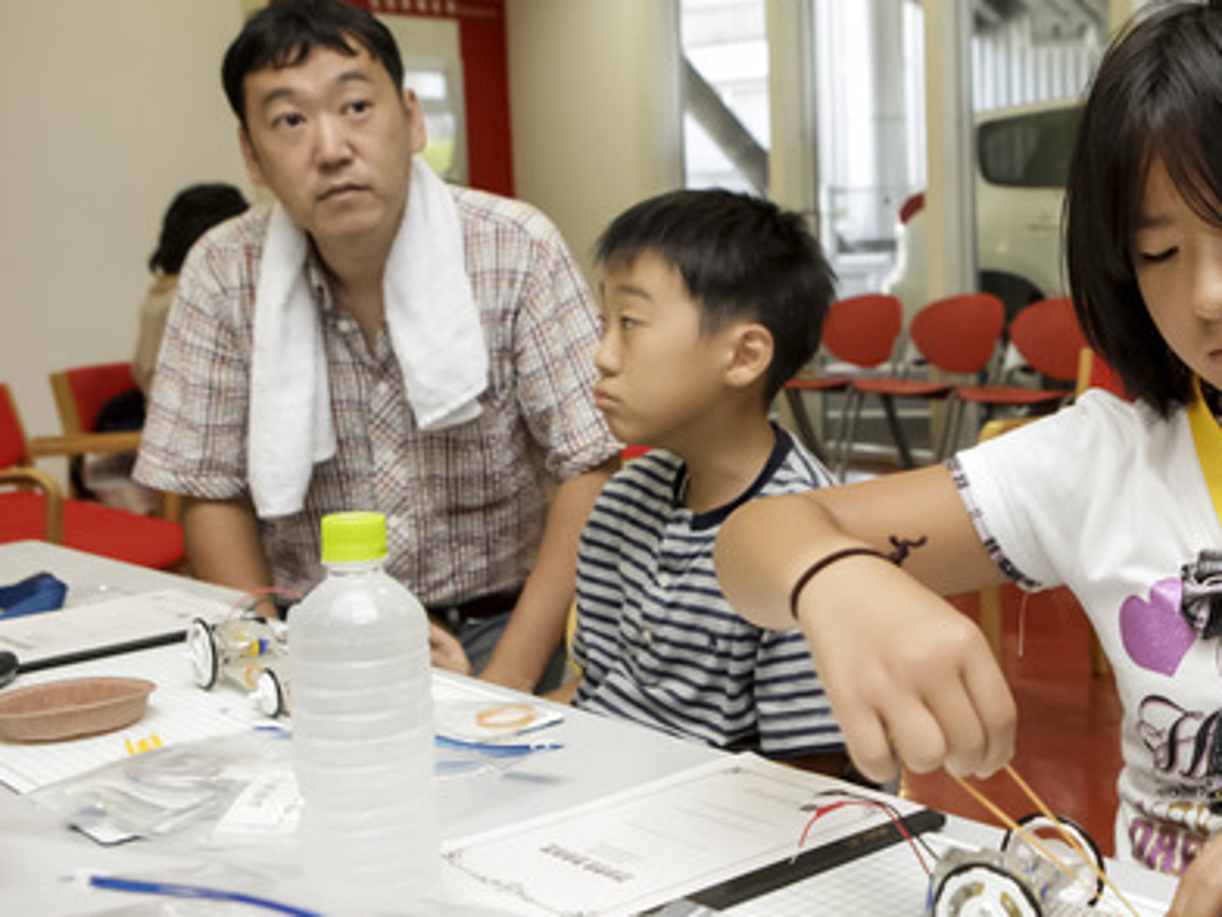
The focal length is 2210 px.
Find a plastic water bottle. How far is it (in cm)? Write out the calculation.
Position in the image: (363, 725)
Opposite edges: (350, 516), (375, 902)
Apparent span = √((375 − 350)² + (902 − 516)²) = 387 px
Real span ≈ 19.4 cm
Distance from the camera = focal length × real span ÷ apparent span = 2210 × 19.4 ÷ 387 = 110.8 cm
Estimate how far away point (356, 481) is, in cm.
205.8
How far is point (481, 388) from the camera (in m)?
2.002
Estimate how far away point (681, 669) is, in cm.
164.7
